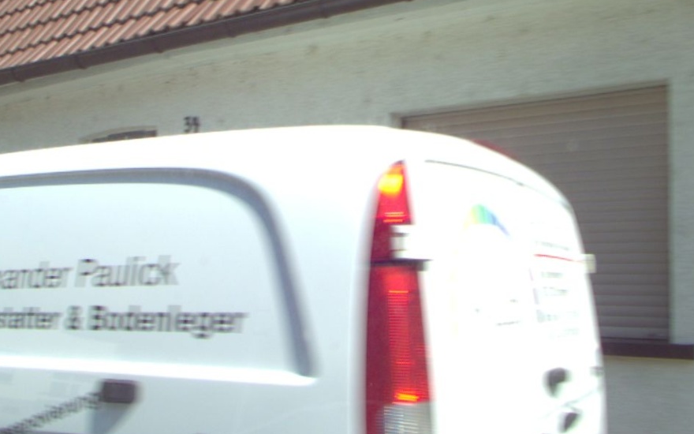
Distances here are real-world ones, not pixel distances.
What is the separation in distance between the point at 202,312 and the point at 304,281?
0.28 metres

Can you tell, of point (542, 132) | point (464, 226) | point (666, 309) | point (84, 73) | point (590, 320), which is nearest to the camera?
point (464, 226)

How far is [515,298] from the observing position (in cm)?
204

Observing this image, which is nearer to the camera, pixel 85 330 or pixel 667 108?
pixel 85 330

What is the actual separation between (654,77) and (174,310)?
3207 mm

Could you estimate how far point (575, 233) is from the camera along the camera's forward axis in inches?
113

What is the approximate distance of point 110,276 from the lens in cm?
199

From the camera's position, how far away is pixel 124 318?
6.30ft

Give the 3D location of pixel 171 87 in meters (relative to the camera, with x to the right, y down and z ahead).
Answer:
(-1.31, -0.92, 5.74)

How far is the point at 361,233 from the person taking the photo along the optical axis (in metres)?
1.69

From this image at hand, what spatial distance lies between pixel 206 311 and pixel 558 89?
3.17 m

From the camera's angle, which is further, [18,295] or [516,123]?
[516,123]

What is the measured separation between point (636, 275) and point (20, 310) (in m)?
3.29

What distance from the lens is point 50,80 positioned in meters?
6.18

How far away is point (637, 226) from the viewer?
14.1 ft

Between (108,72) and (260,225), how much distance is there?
4551mm

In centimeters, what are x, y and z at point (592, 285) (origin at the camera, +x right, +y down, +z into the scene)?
(88, 24, 286)

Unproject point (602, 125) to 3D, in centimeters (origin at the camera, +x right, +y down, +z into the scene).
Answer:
(140, -48, 444)

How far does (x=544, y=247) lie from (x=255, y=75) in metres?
3.37

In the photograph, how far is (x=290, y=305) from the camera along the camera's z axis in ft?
5.66

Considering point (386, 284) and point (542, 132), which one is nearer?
point (386, 284)

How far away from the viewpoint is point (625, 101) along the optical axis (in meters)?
4.38

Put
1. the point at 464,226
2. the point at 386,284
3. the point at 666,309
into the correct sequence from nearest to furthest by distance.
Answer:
the point at 386,284, the point at 464,226, the point at 666,309
